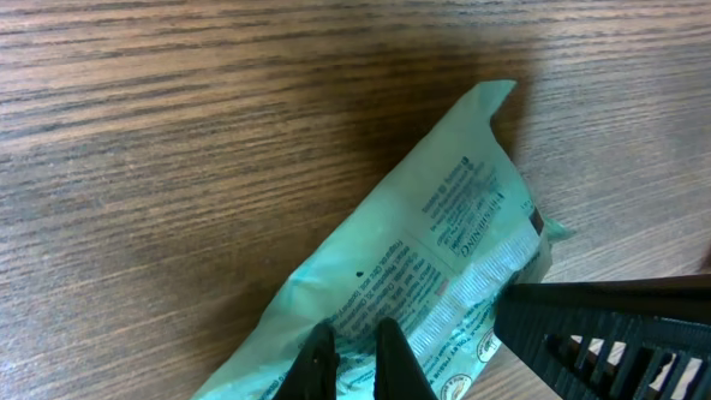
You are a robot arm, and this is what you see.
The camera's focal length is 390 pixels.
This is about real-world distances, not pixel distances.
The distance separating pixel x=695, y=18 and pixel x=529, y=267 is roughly 0.126 m.
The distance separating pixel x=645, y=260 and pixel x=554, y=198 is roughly 0.088 m.
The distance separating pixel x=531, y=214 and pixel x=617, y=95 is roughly 0.075 m.
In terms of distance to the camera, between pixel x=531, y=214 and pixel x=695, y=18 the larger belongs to pixel x=695, y=18.
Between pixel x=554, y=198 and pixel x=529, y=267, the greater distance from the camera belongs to pixel x=554, y=198.
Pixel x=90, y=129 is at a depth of 0.080 m.
